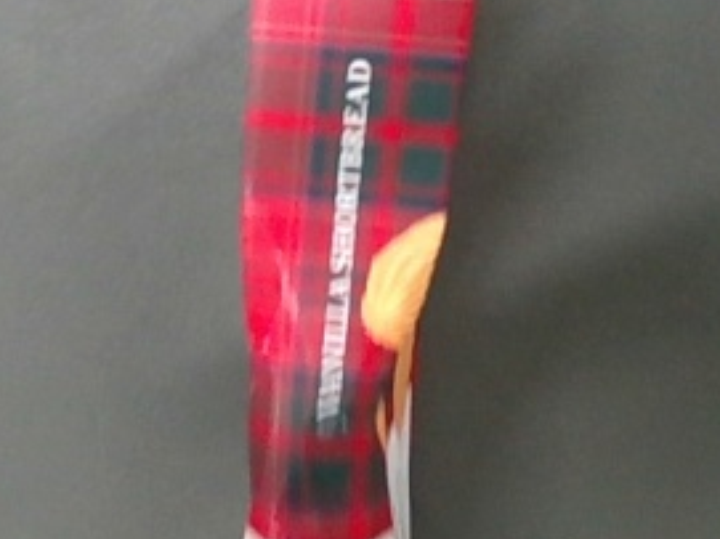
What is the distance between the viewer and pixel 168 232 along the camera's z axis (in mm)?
297

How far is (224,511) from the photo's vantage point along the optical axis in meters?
0.319

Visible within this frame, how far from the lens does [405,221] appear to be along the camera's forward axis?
19.5cm

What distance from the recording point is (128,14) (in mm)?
281

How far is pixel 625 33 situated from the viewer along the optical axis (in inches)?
11.19

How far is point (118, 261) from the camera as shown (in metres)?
0.299

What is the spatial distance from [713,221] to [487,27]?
0.278 feet

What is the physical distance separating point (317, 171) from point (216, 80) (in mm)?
106

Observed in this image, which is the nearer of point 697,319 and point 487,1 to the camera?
point 487,1

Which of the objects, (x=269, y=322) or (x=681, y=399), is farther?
(x=681, y=399)

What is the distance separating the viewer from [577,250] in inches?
11.79

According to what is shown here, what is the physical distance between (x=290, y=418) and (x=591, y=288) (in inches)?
5.08

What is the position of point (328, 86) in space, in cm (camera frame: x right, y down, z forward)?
(-0.6, -3.3, 18.7)

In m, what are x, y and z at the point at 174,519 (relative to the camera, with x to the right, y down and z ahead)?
(-0.058, 0.077, 0.320)

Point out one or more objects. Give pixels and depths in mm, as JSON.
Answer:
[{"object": "red cookie box", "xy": [357, 269], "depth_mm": 195}]

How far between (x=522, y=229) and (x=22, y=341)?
151 millimetres

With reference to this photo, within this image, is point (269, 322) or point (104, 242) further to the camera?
point (104, 242)

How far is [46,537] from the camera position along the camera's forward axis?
0.321 m
